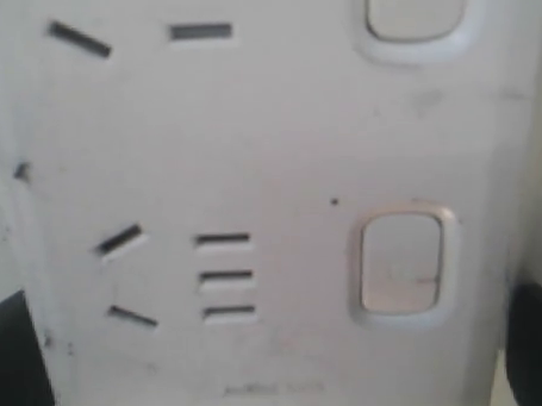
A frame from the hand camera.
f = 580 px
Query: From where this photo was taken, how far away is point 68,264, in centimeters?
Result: 8.4
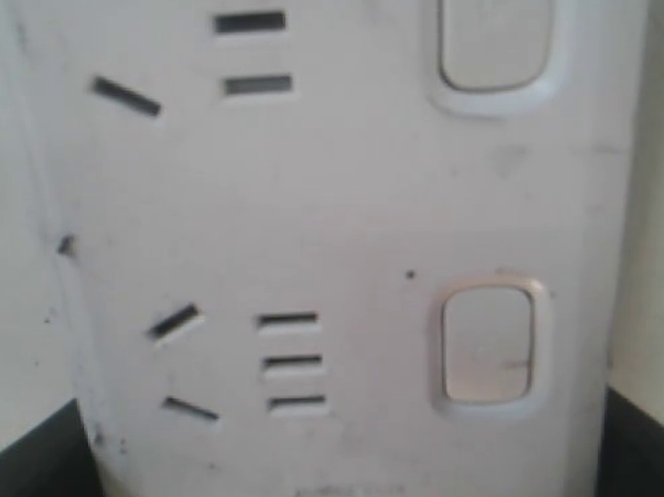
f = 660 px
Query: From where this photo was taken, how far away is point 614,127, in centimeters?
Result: 5.9
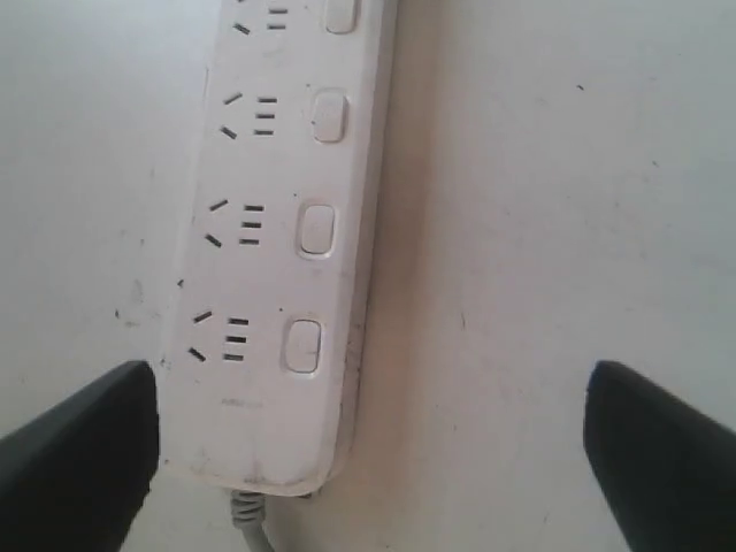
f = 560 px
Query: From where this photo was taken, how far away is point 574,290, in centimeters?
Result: 20.6
